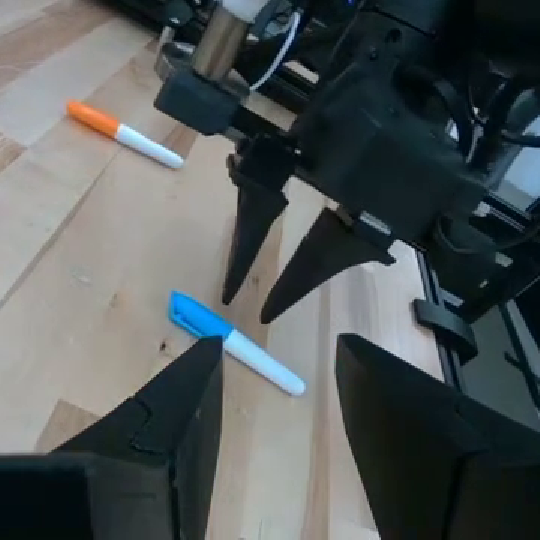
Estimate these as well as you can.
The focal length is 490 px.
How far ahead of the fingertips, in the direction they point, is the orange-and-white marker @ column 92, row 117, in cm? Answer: 26.0 centimetres along the approach axis.
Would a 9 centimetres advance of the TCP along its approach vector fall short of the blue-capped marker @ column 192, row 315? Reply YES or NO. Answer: YES
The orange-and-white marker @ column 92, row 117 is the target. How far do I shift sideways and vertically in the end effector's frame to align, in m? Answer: It's 0.115 metres left and 0.043 metres up in the gripper's frame.
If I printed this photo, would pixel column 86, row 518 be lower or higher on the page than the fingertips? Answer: In the photo, pixel column 86, row 518 appears lower than the fingertips.
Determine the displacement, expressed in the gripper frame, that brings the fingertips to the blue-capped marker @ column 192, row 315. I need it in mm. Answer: Using the gripper's own axes, the move from the fingertips to the blue-capped marker @ column 192, row 315 is 36 millimetres left, 53 millimetres down and 138 millimetres forward.
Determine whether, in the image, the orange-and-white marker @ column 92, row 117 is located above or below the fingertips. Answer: In the image, the orange-and-white marker @ column 92, row 117 is above the fingertips.
